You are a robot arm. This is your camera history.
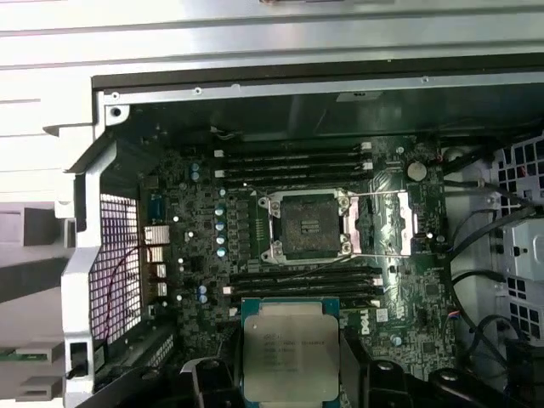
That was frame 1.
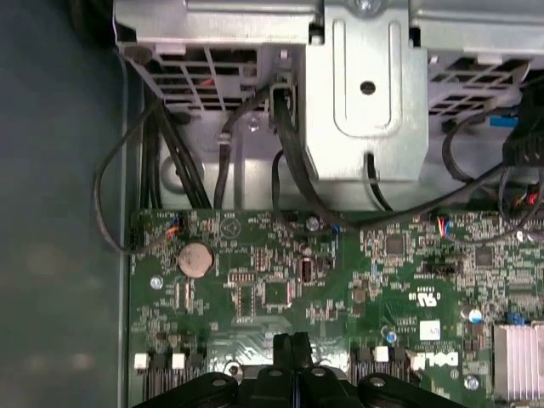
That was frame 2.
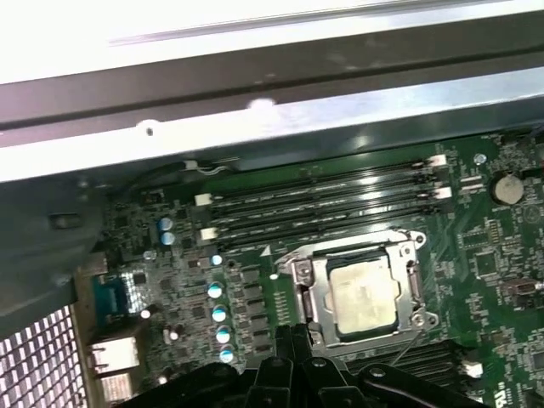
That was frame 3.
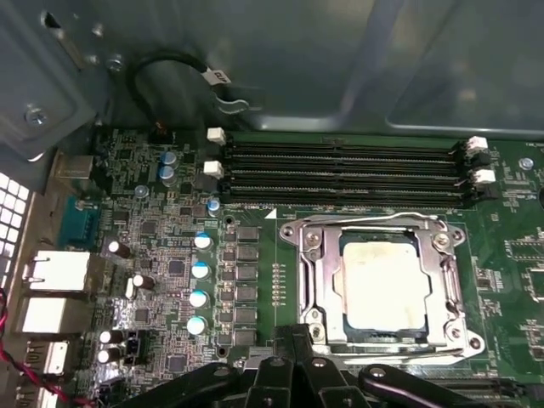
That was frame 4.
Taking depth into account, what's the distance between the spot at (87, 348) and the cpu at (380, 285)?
147mm
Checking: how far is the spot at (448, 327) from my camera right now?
166mm
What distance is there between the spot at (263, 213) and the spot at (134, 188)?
75mm
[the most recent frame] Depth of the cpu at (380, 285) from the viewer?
170mm
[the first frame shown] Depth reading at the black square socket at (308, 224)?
347mm
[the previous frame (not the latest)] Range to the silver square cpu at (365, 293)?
218mm
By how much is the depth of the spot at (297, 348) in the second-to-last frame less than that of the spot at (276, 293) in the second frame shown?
80mm
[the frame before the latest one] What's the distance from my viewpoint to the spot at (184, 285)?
217mm
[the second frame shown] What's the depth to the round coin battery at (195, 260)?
200mm
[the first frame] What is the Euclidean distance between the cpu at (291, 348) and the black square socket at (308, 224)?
203mm
